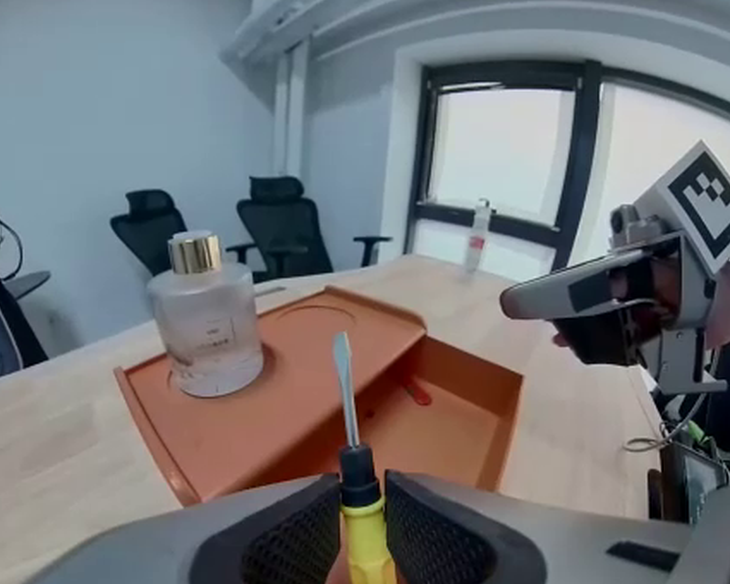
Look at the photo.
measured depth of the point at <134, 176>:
127.7 centimetres
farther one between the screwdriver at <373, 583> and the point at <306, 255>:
The point at <306, 255>
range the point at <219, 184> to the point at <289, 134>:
60.9 centimetres
